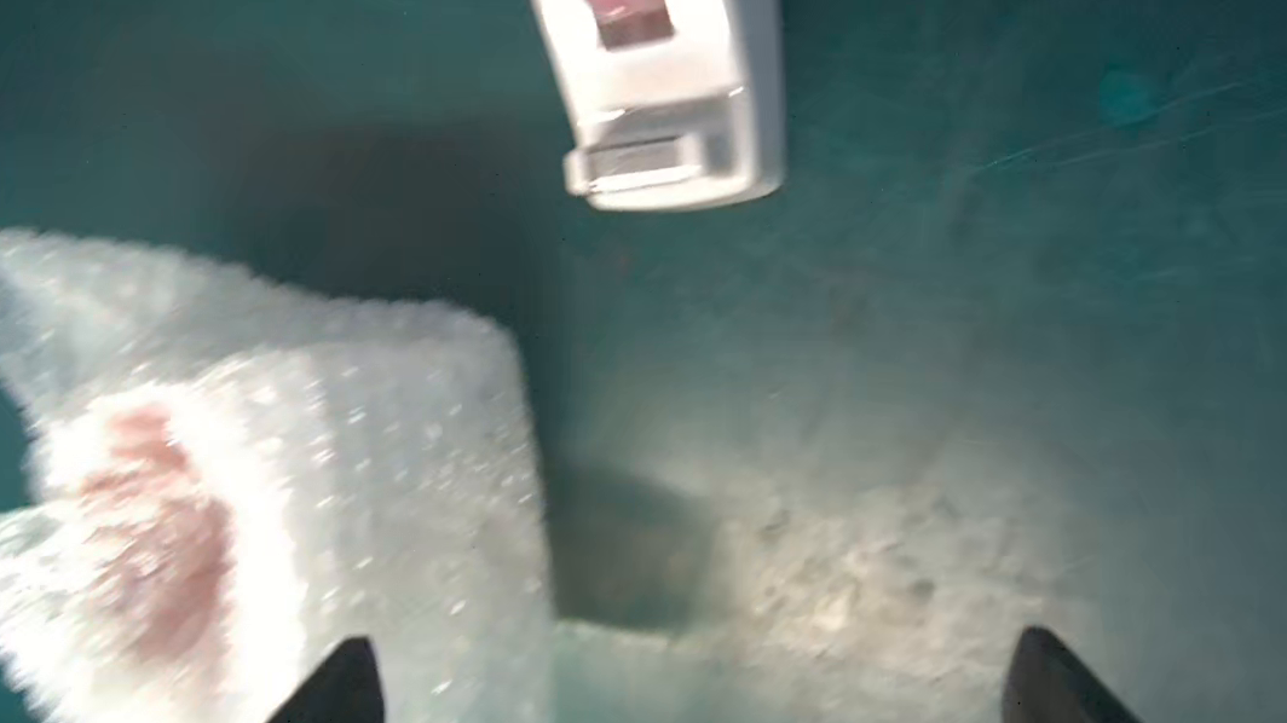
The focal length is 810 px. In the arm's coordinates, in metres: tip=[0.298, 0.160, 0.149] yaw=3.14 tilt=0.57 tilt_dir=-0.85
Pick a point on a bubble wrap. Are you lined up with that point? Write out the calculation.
Bubble wrap: pixel (282, 464)
Spot straight below the gripper: (873, 426)
Offset right in the image ≈ -0.123 m
Offset up in the image ≈ -0.001 m
Image right, in the arm's axes = (cos(yaw), sin(yaw)) = (cos(3.14), sin(3.14)) = (-1.000, 0.002)
Image up, in the arm's axes = (-sin(yaw), cos(yaw)) = (-0.002, -1.000)
Move = offset right · image right + offset up · image up = -0.123 · (-1.000, 0.002) + (-0.001) · (-0.002, -1.000) = (0.123, 0.001) m
Goal = tip + move = (0.298, 0.160) + (0.123, 0.001) = (0.421, 0.161) m
Distance to move = √(0.123² + 0.001²) = 0.123 m
Lined up (within 0.02 m)? 0.123 ≥ 0.02, so no
